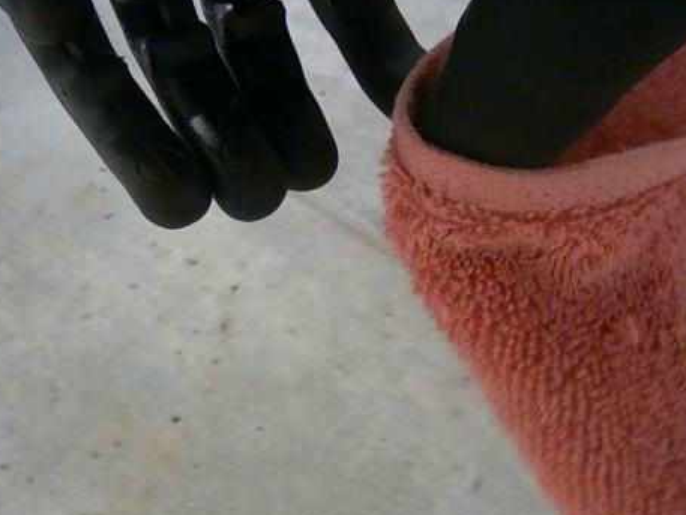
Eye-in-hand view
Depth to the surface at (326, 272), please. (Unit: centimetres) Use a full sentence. The surface at (326, 272) is at a depth of 59 centimetres.
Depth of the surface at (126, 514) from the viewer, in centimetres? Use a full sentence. The surface at (126, 514) has a depth from the camera of 52 centimetres.
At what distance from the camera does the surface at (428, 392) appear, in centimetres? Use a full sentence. Looking through the camera, the surface at (428, 392) is about 53 centimetres away.
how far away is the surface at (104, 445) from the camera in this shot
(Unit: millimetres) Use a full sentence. From the viewpoint of this photo, the surface at (104, 445) is 549 millimetres away.
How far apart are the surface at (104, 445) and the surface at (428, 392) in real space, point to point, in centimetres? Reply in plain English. Straight-line distance, the surface at (104, 445) to the surface at (428, 392): 30 centimetres.
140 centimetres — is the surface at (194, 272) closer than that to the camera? yes
